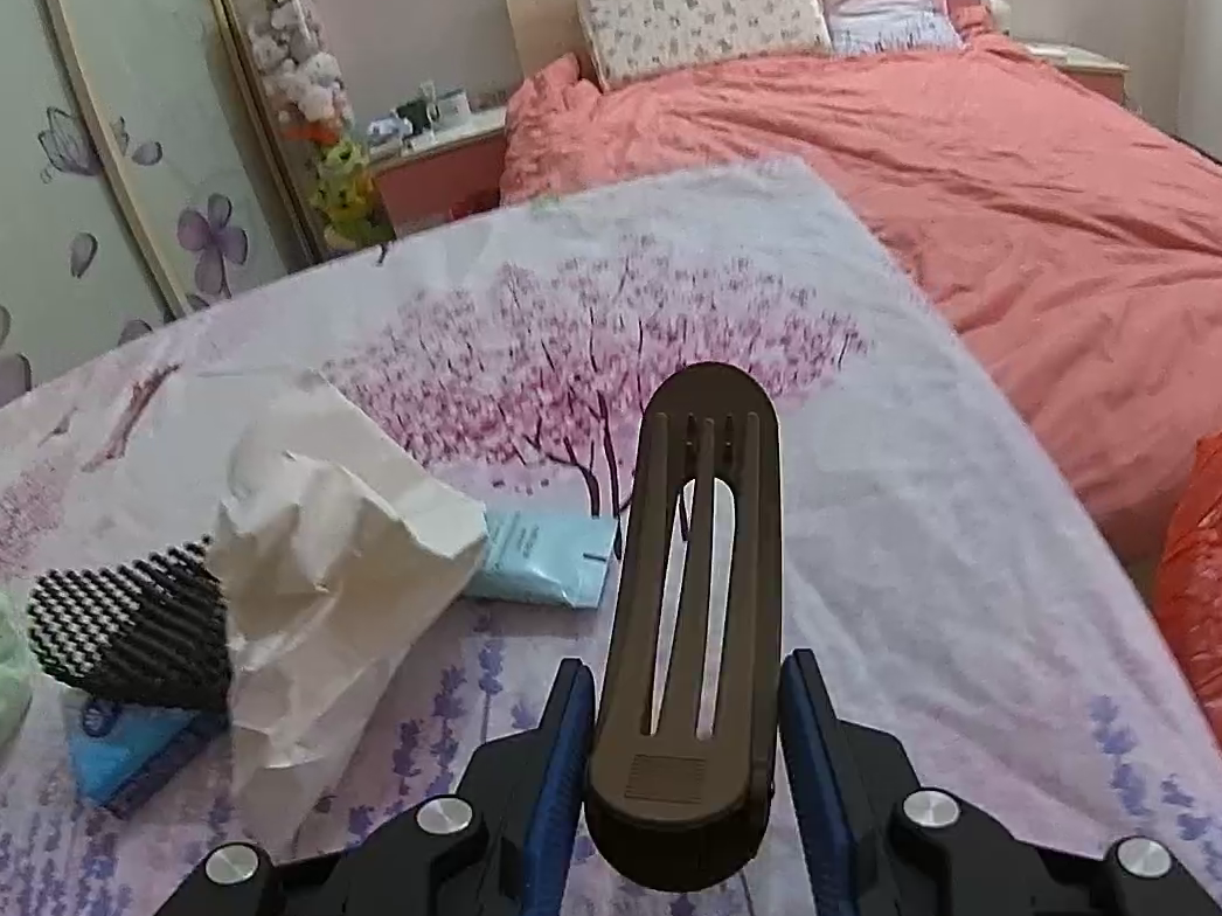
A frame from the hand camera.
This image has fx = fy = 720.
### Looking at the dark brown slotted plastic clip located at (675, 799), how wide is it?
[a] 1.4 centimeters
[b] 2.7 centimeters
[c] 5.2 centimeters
[b]

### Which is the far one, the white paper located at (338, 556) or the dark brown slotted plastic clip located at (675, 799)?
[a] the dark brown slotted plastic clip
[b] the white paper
[b]

